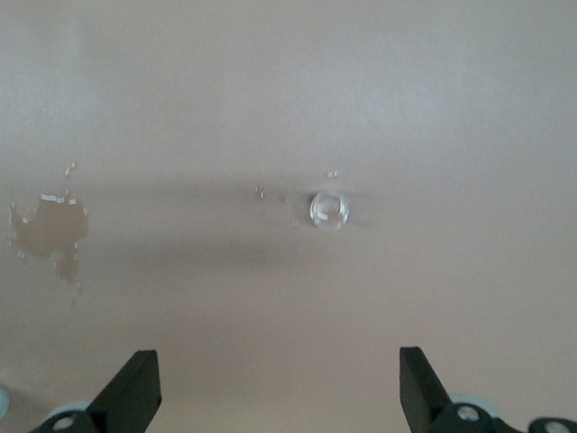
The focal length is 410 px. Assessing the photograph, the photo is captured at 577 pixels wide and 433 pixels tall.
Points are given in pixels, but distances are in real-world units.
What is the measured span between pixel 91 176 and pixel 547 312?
2.408 ft

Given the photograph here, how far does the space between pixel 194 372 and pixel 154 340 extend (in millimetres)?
83

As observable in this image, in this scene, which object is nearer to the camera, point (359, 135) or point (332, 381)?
point (359, 135)

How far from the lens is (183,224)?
2.056 feet

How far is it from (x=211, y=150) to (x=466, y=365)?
20.72 inches

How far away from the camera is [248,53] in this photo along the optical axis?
0.574 m

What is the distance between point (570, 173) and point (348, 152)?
0.334 meters

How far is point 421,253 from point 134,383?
1.785ft

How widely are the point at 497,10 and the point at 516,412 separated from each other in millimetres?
631

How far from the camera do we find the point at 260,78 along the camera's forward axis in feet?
1.903

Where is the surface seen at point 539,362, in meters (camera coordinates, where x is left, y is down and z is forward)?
(-0.406, 0.237, 0.644)

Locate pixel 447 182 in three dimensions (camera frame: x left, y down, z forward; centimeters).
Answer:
(-23.7, -5.1, 59.6)

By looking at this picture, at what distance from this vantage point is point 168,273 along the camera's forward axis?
643mm

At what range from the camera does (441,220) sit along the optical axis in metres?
0.607

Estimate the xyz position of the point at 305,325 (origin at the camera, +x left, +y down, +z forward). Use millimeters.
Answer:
(-28, 173, 650)

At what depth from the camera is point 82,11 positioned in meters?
0.572

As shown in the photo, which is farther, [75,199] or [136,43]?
[75,199]

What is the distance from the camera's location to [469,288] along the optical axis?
0.626 metres

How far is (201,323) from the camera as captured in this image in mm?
657

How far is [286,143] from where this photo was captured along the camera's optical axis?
23.47 inches
